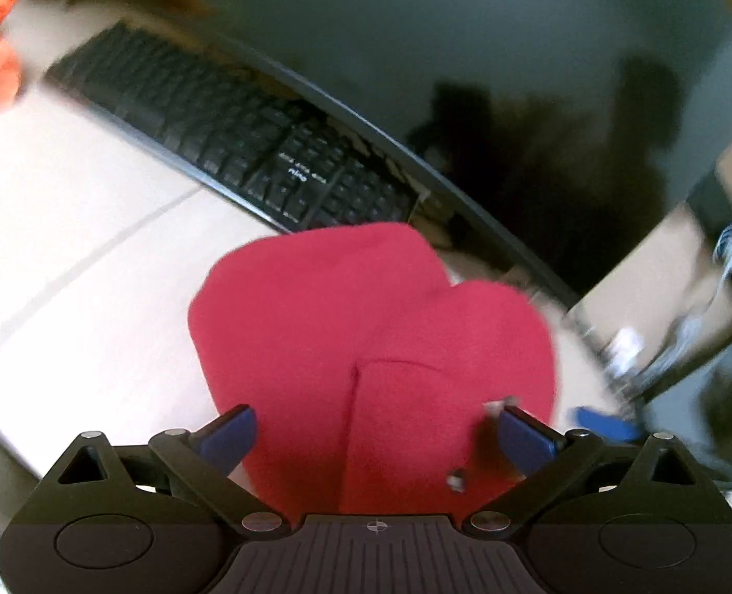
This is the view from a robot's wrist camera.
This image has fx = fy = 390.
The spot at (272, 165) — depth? 332 millimetres
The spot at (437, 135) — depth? 334 millimetres
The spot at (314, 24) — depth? 294 millimetres
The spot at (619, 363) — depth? 589 millimetres
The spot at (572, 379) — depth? 519 millimetres
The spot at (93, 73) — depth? 265 millimetres
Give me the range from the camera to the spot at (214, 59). 338 millimetres
